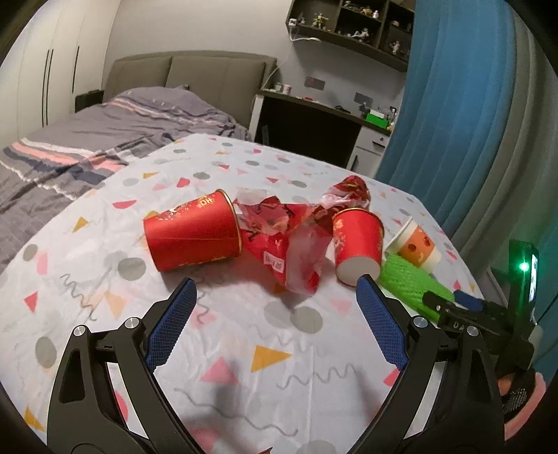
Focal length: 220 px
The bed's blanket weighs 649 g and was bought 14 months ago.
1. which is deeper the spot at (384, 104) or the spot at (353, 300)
spot at (384, 104)
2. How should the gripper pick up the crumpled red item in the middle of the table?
Pinch a raised fold gently.
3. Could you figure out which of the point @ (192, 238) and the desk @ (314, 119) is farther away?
desk
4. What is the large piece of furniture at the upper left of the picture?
A bed.
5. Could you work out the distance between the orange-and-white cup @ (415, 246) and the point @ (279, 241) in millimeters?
207
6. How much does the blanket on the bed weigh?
The blanket weighs 649 g.
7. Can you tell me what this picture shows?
A black gripper reaches over a white table with a colourful triangle-and-dot pattern, holding red cylindrical items, a crumpled red item, an orange-and-white item and a green item, in a bedroom with a bed and blue curtains.
